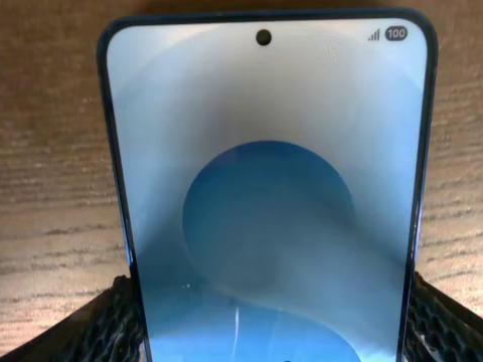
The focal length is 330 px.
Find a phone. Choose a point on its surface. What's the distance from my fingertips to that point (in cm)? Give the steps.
Where the fingertips would meet: pixel (272, 296), depth ≈ 9.5 cm
Phone: pixel (269, 104), depth ≈ 7.5 cm
Forward = object depth - fingertip depth = 7.5 - 9.5 = -2.0 cm
Right of the fingertips ≈ 0.0 cm
Down from the fingertips ≈ -5.1 cm
Distance = √(forward² + right² + down²) = √((-2.0)² + 0.0² + (-5.1)²) = 5.5 cm
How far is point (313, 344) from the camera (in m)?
0.094
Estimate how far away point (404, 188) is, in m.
0.080
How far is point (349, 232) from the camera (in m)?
0.084
